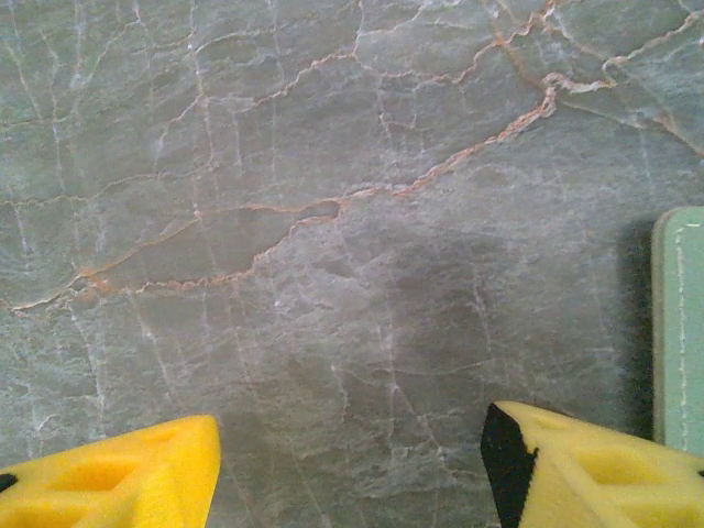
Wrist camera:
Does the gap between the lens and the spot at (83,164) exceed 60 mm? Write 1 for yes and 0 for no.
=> 1
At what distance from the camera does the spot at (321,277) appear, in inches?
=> 4.1 in
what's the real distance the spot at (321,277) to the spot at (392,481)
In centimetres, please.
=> 4.9 cm
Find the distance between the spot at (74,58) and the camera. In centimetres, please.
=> 12.1 cm
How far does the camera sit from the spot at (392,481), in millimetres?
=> 98 mm
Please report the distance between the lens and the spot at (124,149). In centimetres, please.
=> 11.6 cm
